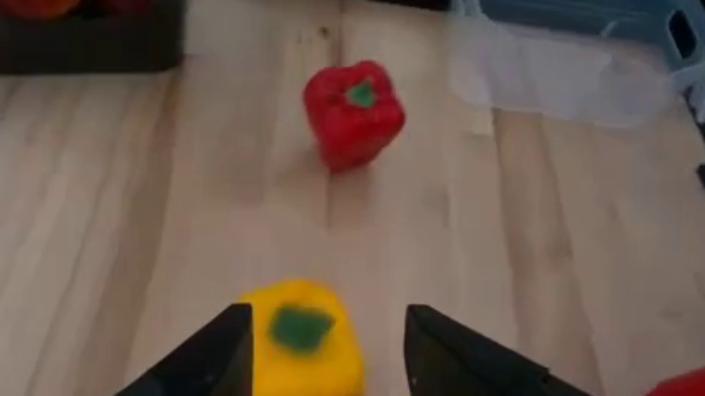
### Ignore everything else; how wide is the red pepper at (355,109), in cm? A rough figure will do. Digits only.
6

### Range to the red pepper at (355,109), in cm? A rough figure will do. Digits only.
36

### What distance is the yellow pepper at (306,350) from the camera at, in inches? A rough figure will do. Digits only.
10

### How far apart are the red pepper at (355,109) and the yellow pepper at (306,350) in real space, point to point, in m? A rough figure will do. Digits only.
0.17

